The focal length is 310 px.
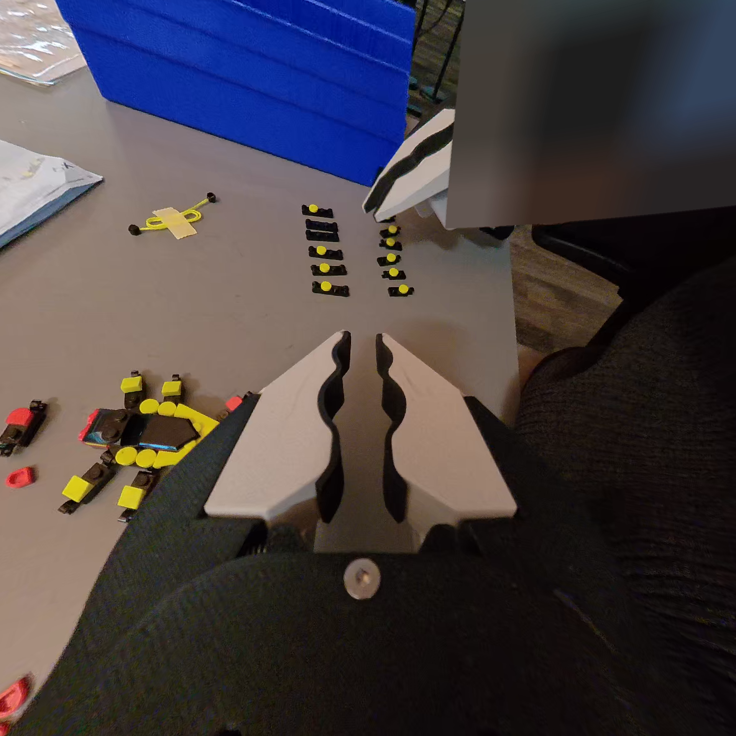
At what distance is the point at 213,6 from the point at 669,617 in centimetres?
45.0

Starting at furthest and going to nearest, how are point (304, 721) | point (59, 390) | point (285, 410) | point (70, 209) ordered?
point (70, 209) → point (59, 390) → point (285, 410) → point (304, 721)

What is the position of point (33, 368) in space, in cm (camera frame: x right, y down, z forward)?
(-17.7, 0.0, 16.4)

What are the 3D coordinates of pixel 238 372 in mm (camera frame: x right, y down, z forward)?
(-81, 3, 192)

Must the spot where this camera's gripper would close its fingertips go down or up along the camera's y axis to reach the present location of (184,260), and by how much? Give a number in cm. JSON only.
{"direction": "up", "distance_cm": 6.4}

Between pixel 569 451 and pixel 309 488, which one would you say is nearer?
pixel 309 488

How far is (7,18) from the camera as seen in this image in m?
0.312

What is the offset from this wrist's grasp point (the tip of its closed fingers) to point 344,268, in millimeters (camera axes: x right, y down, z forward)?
(-20, -68, 103)

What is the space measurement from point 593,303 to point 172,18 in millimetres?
1903

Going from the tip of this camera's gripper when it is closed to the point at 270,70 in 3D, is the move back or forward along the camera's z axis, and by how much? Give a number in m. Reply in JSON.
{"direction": "forward", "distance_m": 0.101}

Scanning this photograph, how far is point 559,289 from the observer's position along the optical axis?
5.229 ft

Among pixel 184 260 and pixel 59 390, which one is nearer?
pixel 59 390

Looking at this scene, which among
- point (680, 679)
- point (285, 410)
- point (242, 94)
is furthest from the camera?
point (242, 94)

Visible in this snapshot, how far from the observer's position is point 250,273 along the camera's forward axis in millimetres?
233

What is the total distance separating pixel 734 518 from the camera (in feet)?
0.427

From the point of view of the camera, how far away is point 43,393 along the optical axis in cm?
15.9

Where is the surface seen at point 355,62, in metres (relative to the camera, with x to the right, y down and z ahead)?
(-0.010, -0.240, 0.242)

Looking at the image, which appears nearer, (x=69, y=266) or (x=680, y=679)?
(x=680, y=679)

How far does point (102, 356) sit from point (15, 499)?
0.250ft

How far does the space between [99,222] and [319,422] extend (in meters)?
0.254

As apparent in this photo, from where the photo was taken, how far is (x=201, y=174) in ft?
0.901

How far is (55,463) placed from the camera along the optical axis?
146 mm

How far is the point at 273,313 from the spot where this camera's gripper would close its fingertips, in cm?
9.9

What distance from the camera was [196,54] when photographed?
25.1cm

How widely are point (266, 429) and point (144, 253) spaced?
21.0cm

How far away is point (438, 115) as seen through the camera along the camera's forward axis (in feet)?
0.774

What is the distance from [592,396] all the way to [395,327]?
0.141 meters
